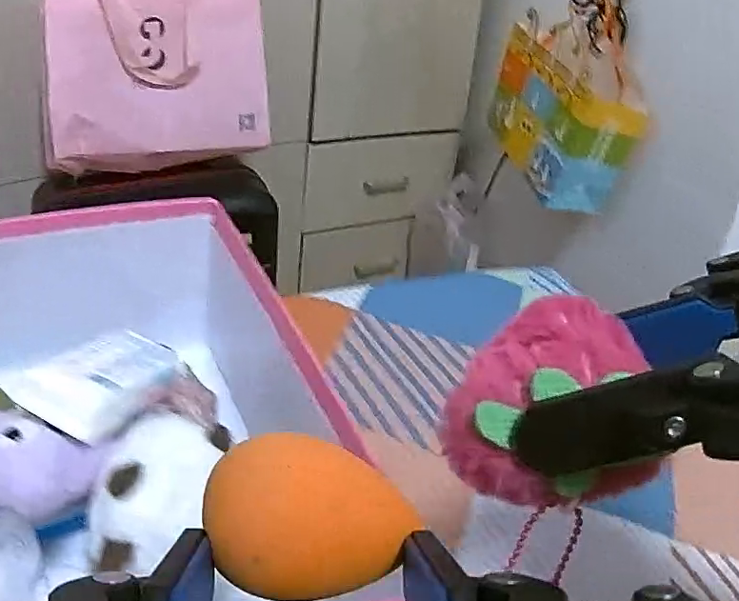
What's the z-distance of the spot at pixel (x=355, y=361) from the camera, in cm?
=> The camera is 48.5 centimeters from the spot at pixel (x=355, y=361).
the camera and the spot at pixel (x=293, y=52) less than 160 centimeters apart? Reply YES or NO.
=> YES.
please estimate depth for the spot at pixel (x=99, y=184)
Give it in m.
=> The camera is 0.977 meters from the spot at pixel (x=99, y=184).
